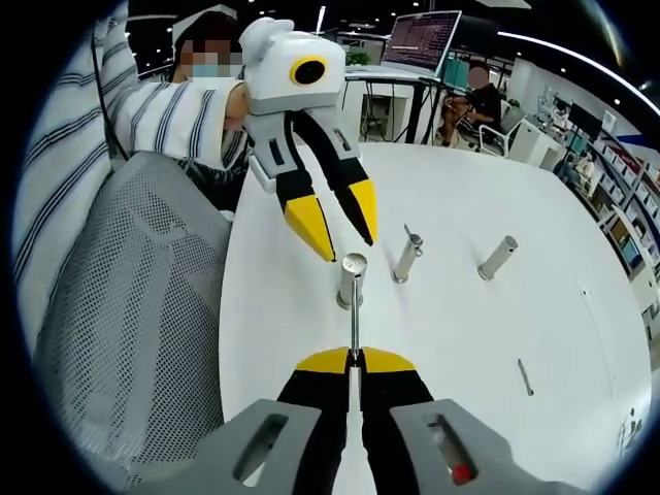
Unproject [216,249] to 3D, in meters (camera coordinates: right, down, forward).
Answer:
(-0.169, -0.004, 0.255)

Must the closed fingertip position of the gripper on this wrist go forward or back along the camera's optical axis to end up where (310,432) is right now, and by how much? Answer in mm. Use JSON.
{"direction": "back", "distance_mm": 83}

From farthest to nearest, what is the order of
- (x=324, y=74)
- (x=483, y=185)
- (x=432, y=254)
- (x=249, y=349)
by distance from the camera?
(x=483, y=185)
(x=432, y=254)
(x=249, y=349)
(x=324, y=74)

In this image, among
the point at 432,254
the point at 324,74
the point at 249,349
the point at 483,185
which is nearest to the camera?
the point at 324,74

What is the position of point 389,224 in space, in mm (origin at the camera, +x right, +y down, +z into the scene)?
(60, -37, 286)

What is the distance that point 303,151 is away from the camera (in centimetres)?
41.5

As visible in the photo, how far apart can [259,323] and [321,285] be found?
75 mm

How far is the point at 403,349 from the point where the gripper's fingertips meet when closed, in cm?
8.3

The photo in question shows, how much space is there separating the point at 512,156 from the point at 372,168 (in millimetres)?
3316

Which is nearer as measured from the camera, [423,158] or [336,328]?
[336,328]

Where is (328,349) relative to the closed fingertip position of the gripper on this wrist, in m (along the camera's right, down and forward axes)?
(-0.018, 0.025, 0.057)

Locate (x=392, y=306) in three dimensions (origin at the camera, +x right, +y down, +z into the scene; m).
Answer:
(0.048, 0.055, 0.211)

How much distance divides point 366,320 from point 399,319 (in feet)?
0.108

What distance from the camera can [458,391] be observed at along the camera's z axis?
6.07 inches

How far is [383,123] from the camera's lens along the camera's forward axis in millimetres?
2055

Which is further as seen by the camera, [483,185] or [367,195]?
[483,185]

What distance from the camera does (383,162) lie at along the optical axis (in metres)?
0.397

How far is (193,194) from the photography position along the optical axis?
221 millimetres

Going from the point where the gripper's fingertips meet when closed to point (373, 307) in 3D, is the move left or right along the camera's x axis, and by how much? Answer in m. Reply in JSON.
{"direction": "right", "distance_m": 0.025}

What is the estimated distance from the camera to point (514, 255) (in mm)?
265

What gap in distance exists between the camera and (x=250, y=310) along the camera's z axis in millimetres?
200

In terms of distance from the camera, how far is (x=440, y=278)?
0.769 feet

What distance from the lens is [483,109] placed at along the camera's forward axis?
1374 mm

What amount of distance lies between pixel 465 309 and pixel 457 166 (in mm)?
356

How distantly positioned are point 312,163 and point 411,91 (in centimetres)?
172.1

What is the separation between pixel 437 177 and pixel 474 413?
0.385m

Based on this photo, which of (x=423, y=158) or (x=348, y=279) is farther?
(x=423, y=158)
